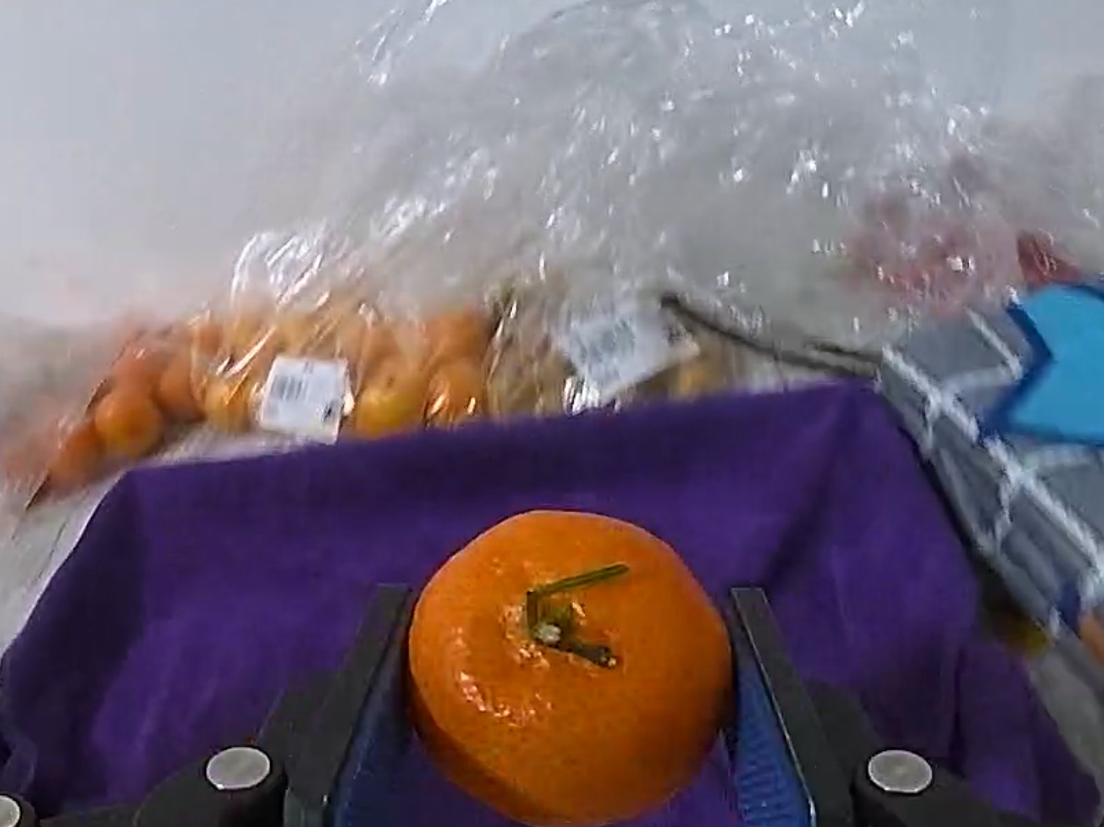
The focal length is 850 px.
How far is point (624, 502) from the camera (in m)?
0.315
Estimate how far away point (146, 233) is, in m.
0.471
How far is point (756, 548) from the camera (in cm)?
27.2
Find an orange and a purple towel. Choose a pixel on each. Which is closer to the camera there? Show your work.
Orange: pixel (570, 677), depth ~ 9.4 cm
Purple towel: pixel (211, 585), depth ~ 32.5 cm
Depths: 9.4 < 32.5
Closer to the camera: orange
